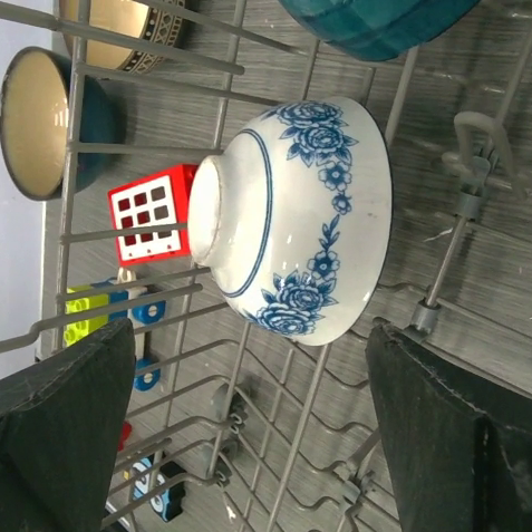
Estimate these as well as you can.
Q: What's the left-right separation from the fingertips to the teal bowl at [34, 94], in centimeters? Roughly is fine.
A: left: 19
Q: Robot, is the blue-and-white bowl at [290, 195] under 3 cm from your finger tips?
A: no
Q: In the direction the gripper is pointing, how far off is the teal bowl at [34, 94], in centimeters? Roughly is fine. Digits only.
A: 31
